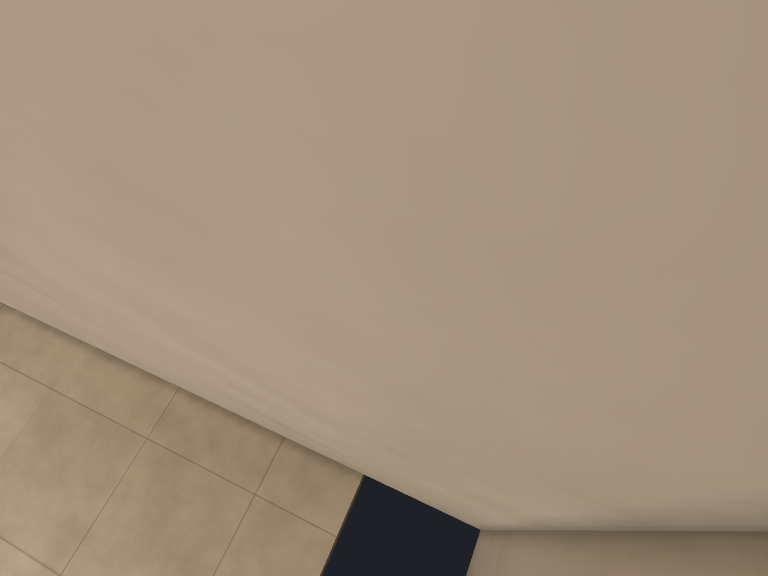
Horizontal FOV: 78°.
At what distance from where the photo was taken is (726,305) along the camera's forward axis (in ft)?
0.36

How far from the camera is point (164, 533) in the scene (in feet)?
4.95

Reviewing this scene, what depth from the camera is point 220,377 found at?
0.77 metres

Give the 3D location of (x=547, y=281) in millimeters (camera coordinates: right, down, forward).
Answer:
(46, -2, 131)

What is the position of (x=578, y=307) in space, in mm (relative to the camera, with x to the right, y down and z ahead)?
(56, 6, 136)

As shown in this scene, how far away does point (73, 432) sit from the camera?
1.68 meters

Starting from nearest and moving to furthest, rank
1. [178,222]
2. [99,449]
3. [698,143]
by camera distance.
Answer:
[698,143] < [178,222] < [99,449]

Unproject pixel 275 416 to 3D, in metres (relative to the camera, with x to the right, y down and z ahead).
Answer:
(-0.229, 0.271, 0.994)

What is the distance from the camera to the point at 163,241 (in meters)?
0.25

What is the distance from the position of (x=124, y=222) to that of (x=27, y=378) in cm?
199.7

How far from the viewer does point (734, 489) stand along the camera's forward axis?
0.691 ft

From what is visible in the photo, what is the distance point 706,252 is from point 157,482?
5.985 ft

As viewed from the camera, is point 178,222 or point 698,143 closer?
point 698,143

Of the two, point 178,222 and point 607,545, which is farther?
point 607,545

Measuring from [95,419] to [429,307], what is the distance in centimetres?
190.7

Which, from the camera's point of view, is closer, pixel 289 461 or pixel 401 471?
pixel 401 471

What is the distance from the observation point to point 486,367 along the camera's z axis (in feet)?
0.69

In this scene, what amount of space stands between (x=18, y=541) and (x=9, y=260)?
1.44m

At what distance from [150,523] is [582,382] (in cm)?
174.2

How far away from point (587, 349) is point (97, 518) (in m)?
1.87

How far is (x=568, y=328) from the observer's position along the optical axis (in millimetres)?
149

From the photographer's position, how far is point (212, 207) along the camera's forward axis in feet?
0.61

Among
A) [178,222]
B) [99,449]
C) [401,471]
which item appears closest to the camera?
[178,222]
